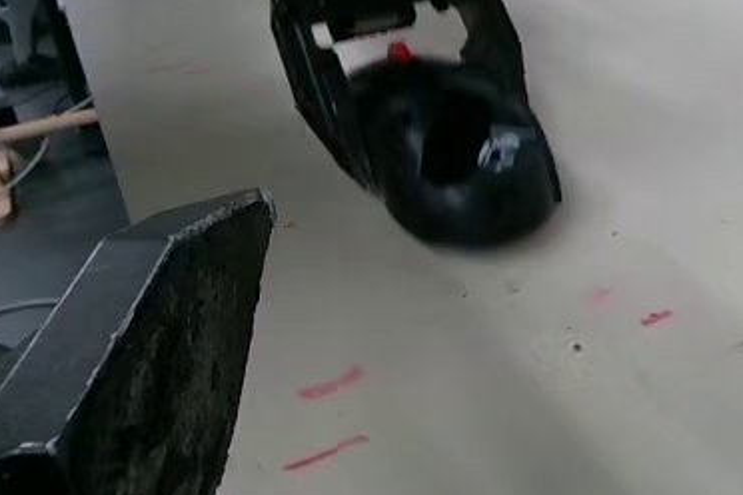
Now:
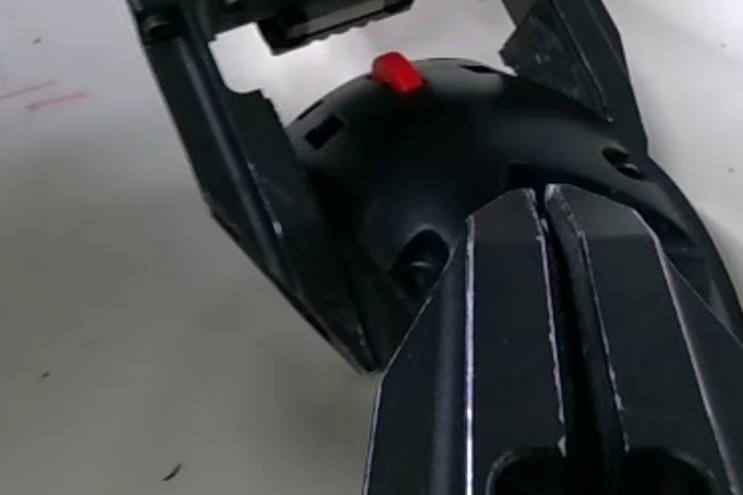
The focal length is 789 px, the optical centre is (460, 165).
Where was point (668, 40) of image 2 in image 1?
[555, 68]
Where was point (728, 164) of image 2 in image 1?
[574, 128]
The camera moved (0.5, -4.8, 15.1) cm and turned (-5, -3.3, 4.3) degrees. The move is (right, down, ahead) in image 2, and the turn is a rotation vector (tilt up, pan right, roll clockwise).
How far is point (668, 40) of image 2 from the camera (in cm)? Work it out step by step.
Match in image 1: (555, 68)
Lens distortion: small
With the camera's turn undone = (555, 68) rotated by (5, 3.3, -4.3) degrees = (593, -13)
Shift in x = 593 - 668 = -75 px
Pixels from centre = 593 - 460 = 133 px
Depth = (focal length × move right - pixels from centre × move ahead) / shift = (789 × 0.5 - 133 × 15.1) / (-75) = (394.5 - 2008.3) / (-75) = -1613.8 / (-75) = 21.5 cm
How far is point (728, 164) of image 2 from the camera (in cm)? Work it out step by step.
Match in image 1: (574, 128)
Lens distortion: small
With the camera's turn undone = (574, 128) rotated by (5, 3.3, -4.3) degrees = (616, 47)
Shift in y = 47 - 164 = -117 px
Pixels from centre = 47 - 165 = -118 px
Depth = (focal length × move down - pixels from centre × move ahead) / shift = (789 × (-4.8) - (-118) × 15.1) / (-117) = (-3787.2 - (-1781.8)) / (-117) = -2005.4 / (-117) = 17.1 cm
